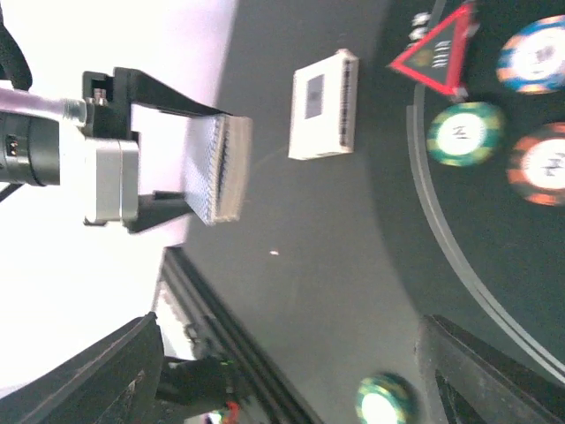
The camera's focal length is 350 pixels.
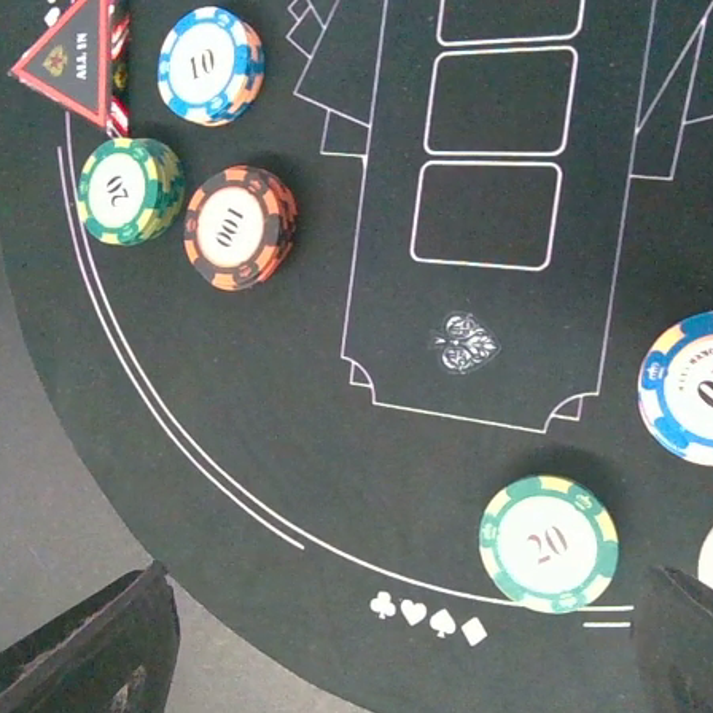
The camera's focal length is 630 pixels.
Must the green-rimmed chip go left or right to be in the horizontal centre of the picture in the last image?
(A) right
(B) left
B
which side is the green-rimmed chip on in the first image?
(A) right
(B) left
A
